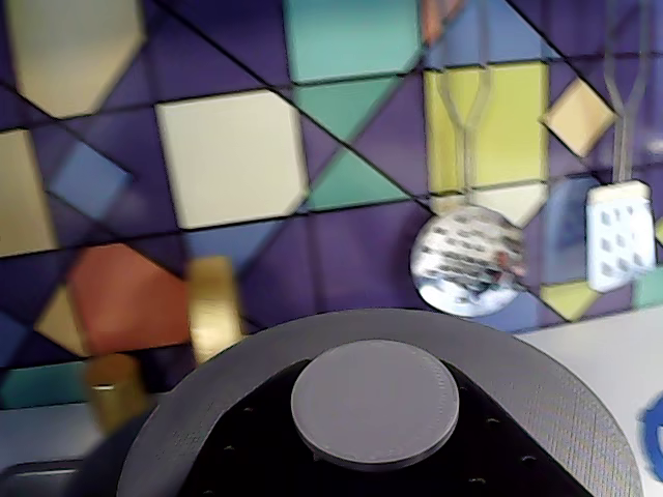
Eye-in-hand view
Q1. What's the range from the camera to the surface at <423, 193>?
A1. 336 mm

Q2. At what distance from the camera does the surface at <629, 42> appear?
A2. 328 mm

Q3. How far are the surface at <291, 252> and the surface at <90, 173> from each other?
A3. 102 mm

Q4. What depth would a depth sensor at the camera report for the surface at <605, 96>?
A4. 334 mm

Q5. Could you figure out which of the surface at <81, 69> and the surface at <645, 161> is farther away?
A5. the surface at <645, 161>

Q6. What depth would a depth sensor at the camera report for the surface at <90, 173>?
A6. 305 mm

